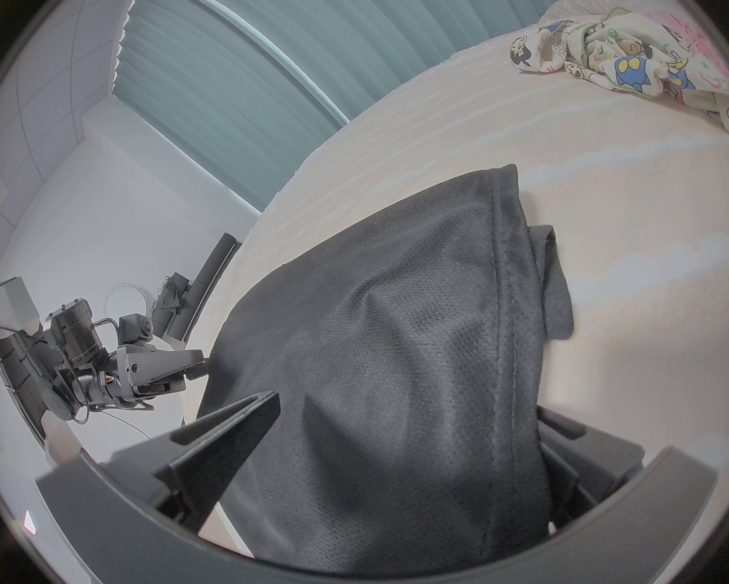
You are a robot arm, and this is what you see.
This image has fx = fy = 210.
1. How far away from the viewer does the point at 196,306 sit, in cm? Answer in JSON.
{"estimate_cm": 171.4}
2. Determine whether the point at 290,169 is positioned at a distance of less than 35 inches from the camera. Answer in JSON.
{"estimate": false}
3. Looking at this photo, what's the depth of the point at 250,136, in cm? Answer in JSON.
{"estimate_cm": 143.2}
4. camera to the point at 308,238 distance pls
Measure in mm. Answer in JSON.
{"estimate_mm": 286}
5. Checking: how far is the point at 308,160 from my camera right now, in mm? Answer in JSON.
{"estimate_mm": 1038}
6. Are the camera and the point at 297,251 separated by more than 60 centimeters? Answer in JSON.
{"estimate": false}
